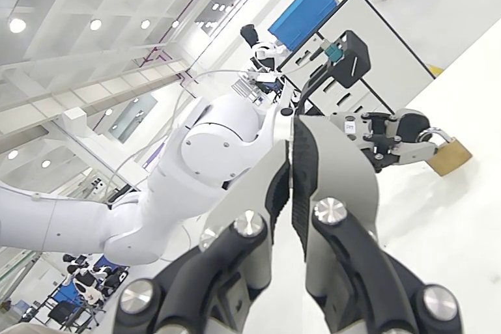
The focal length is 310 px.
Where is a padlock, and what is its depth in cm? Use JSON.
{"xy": [451, 154], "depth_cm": 37.9}
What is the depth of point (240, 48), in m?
6.78
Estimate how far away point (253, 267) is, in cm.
9.2
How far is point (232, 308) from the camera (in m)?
0.09
